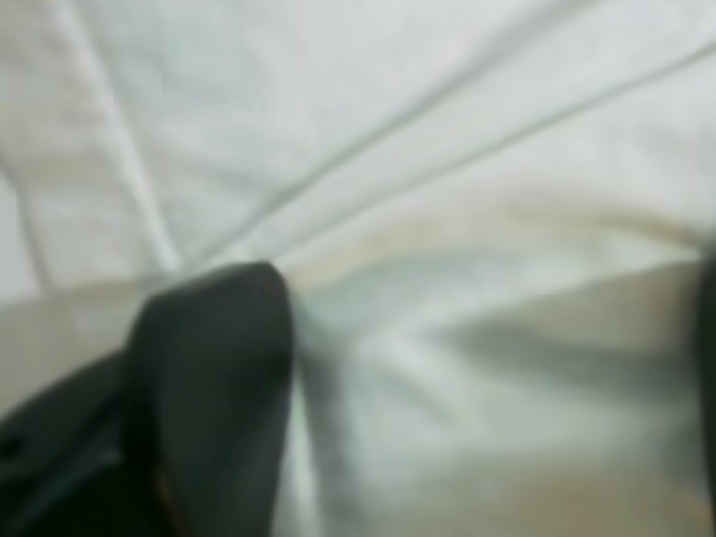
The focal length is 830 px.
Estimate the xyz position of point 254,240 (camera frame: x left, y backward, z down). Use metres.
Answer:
(0.015, -0.131, -0.004)

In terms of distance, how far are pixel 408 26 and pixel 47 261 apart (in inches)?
2.63

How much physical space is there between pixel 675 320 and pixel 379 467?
51mm

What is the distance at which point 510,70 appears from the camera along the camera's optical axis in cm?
11.8

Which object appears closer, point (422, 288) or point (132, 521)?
point (132, 521)

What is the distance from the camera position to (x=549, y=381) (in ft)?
0.398

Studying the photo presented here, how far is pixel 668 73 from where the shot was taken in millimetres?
112

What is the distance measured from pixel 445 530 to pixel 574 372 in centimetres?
3.3

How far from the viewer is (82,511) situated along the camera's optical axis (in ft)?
0.262

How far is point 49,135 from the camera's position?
137mm

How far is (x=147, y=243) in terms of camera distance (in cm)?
13.5

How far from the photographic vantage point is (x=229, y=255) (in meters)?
0.132

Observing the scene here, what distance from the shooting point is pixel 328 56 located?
0.125 m

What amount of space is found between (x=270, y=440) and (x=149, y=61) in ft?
0.199

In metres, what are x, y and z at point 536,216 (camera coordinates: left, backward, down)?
(-0.026, -0.118, -0.008)

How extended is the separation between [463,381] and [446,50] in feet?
0.157

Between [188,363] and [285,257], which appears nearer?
[188,363]

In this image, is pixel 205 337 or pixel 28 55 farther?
pixel 28 55

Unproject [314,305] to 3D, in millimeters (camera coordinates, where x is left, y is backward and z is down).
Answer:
(6, -130, 6)

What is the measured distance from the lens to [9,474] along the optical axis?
77 millimetres

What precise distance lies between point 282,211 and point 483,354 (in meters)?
0.037
